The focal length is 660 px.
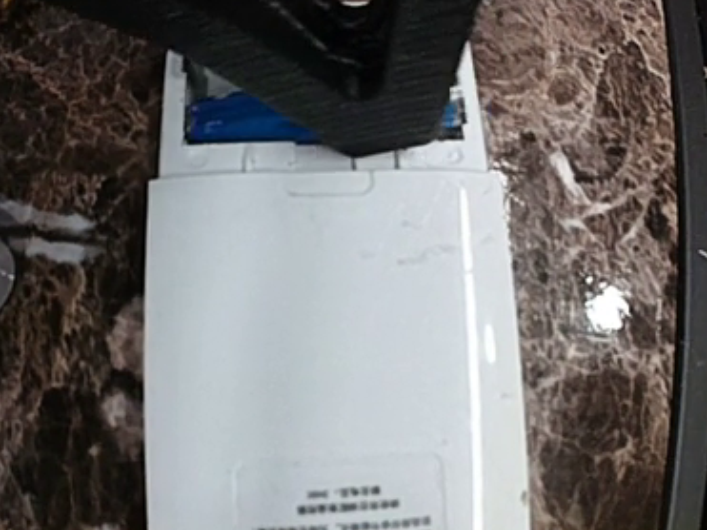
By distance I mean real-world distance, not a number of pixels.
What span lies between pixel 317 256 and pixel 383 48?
0.100 ft

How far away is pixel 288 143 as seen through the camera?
9.8cm

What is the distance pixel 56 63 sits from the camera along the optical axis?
0.375 ft

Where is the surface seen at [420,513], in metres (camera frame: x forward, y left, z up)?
(0.084, -0.009, -0.034)

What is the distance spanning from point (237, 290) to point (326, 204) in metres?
0.018

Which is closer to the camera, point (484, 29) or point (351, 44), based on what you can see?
point (351, 44)

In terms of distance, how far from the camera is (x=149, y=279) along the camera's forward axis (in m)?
0.091

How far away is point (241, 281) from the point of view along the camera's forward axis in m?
0.091

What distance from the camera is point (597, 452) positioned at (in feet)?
0.356

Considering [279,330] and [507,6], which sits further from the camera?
[507,6]

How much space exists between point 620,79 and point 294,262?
3.35 inches

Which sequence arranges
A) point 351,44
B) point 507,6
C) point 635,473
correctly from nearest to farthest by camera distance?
point 351,44 < point 635,473 < point 507,6

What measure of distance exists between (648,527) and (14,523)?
0.113 meters

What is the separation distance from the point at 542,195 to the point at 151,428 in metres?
0.080

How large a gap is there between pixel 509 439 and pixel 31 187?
91mm

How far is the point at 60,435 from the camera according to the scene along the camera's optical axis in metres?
0.098

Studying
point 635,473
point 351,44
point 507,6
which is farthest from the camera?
point 507,6

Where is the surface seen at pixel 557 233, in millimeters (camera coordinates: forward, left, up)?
(118, -38, 6)

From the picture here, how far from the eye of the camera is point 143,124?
113 millimetres

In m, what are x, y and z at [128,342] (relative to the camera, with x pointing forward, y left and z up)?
(0.103, 0.037, -0.012)

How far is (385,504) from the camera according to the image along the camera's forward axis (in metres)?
0.084

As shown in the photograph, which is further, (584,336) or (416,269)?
(584,336)

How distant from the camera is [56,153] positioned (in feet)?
0.360
